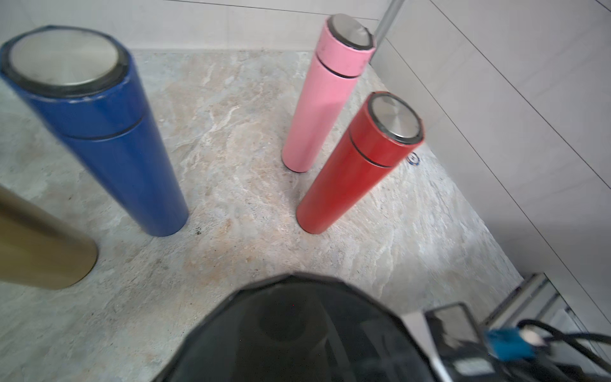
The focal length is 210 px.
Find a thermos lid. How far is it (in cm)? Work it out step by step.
Position in the image: (347, 29)
Edges: (329, 17), (372, 47)
Apparent span = √((372 - 329)² + (47 - 17)²) = 52 px
Physical span ≈ 5.5 cm
Distance = focal length × physical span / apparent span = 210 × 5.5 / 52 = 22.2 cm
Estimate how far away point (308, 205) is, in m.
0.318
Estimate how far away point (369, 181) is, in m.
0.226
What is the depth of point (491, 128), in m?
0.487
